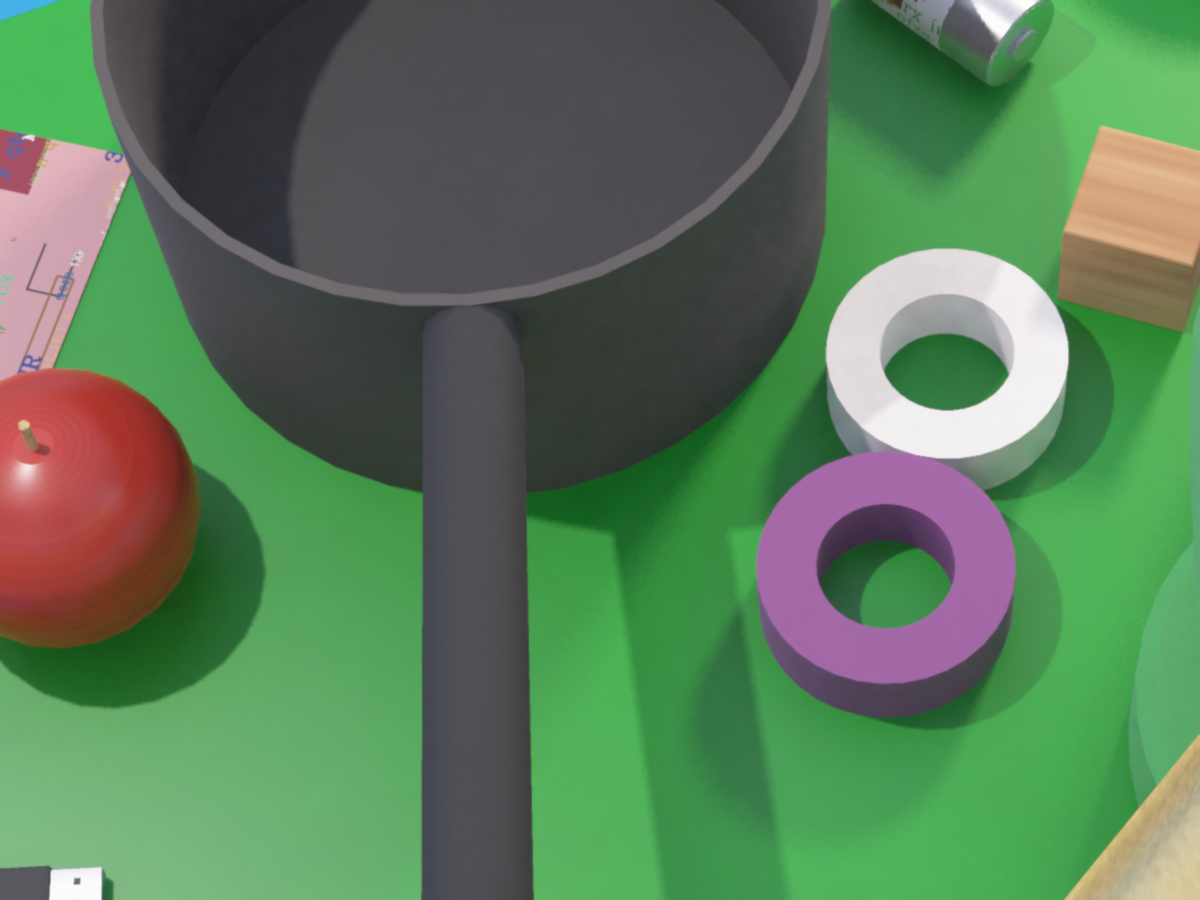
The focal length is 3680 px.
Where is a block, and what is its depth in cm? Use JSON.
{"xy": [1135, 231], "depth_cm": 87.0}
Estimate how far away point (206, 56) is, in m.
0.93
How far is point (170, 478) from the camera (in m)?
0.84
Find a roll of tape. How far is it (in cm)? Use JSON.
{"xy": [959, 308], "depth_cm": 88.5}
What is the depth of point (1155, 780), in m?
0.81
